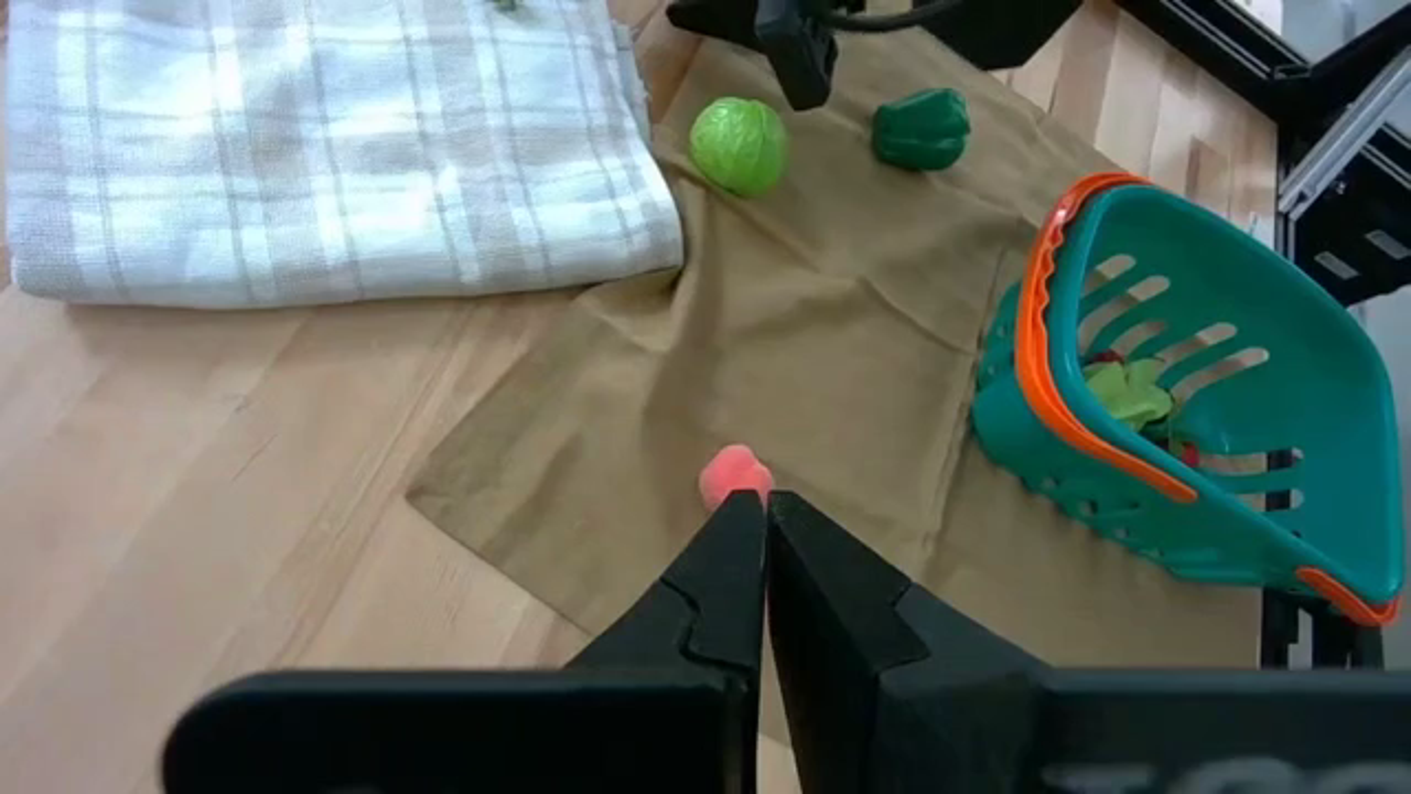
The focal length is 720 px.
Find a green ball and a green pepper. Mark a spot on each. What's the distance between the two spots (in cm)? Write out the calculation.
Green ball: pixel (737, 131), depth ≈ 35.7 cm
Green pepper: pixel (918, 122), depth ≈ 41.4 cm
Gap in the image plane ≈ 11.1 cm
Depth gap = 41.4 - 35.7 = 5.7 cm
Distance = √(gap in the image plane² + depth gap²) = √(11.1² + 5.7²) = 12.5 cm
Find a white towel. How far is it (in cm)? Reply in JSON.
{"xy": [281, 153], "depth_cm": 28.9}
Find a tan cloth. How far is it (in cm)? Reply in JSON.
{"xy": [796, 351], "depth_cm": 37.2}
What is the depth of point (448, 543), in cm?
28.6
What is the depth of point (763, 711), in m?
0.31
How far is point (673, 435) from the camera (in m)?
0.33
